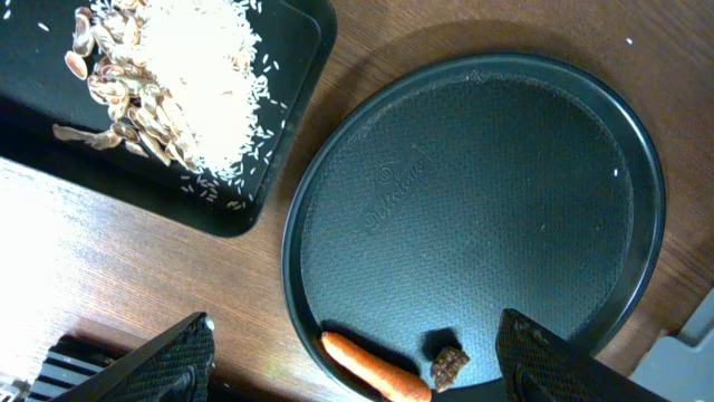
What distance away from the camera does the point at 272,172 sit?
299 millimetres

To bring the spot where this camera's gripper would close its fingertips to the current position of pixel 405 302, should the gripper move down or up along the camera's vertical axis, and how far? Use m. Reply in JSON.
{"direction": "down", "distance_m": 0.065}

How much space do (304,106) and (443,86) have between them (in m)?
0.115

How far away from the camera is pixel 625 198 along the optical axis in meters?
0.351

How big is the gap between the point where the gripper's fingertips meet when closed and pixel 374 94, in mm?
225

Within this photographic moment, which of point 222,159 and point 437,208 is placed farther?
point 437,208

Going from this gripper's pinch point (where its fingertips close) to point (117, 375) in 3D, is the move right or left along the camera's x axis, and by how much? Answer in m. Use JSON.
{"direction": "left", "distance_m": 0.041}

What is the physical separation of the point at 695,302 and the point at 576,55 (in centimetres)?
32.2

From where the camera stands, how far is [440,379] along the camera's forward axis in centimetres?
36.9

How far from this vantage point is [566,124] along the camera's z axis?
322 millimetres

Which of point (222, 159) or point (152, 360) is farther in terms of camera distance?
point (222, 159)

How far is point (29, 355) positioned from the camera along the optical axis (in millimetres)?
325

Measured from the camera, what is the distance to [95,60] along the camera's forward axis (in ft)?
0.863

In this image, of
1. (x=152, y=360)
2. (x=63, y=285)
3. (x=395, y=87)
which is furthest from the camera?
(x=63, y=285)

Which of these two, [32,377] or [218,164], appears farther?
[32,377]

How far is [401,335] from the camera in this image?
14.43 inches

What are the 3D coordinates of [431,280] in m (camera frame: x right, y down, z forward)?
(0.071, 0.077, 0.352)

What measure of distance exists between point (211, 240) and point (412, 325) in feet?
0.688

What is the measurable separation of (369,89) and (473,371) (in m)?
0.312

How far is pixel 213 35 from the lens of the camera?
0.870 feet

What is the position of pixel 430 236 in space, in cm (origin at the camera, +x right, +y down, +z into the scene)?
(6.7, 3.2, 33.8)

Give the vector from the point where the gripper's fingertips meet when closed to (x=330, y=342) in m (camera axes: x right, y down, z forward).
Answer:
(-0.025, 0.101, 0.251)

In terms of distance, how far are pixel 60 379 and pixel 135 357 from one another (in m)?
0.352

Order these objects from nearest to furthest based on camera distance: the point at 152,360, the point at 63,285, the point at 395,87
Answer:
the point at 152,360
the point at 395,87
the point at 63,285

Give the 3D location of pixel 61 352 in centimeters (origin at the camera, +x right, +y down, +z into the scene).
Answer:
(-25.9, 13.2, 31.4)

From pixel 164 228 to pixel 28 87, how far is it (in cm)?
13.9

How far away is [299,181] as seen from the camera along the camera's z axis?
0.290m
